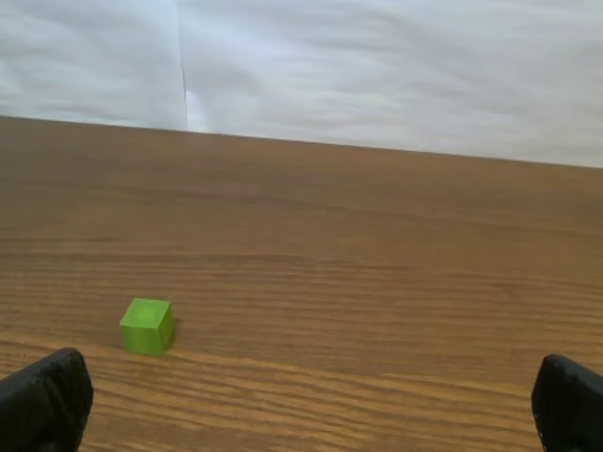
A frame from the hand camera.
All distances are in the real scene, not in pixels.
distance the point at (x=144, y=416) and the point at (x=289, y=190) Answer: 30 centimetres
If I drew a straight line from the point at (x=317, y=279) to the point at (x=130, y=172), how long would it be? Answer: 28 centimetres
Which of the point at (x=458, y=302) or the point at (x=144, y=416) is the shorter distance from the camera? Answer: the point at (x=144, y=416)
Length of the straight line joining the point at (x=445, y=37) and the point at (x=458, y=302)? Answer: 34 centimetres
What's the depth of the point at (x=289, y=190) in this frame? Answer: 52 centimetres
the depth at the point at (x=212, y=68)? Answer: 60 centimetres
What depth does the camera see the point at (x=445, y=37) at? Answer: 55 centimetres
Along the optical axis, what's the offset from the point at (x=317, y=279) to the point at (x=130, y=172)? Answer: 15 centimetres
